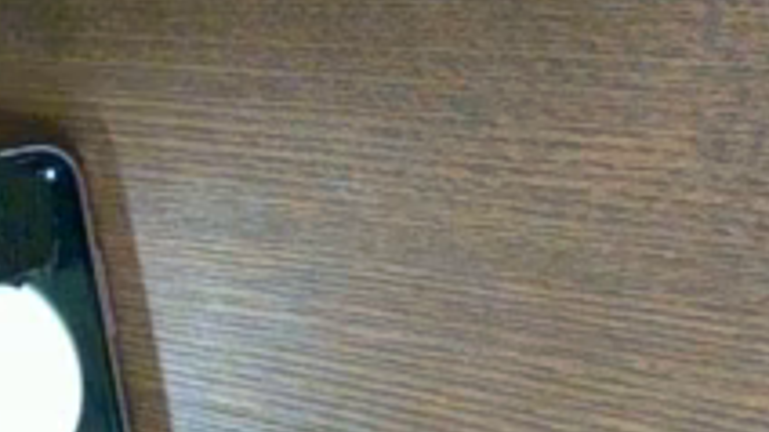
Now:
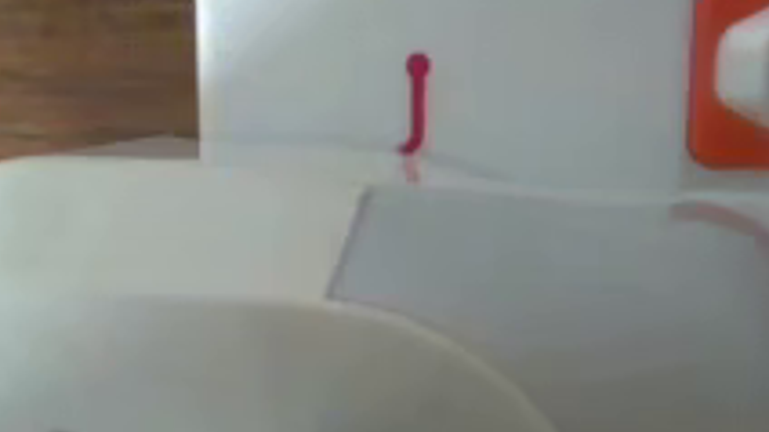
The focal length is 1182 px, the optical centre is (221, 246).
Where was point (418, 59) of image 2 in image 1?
out of view
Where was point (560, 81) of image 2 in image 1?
out of view
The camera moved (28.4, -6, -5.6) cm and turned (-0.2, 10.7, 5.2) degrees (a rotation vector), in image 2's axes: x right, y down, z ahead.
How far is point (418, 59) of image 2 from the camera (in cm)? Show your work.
Match in image 1: out of view, so can't triangulate
Estimated depth: about 9.8 cm
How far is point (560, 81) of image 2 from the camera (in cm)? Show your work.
Match in image 1: out of view, so can't triangulate
Estimated depth: about 9.4 cm
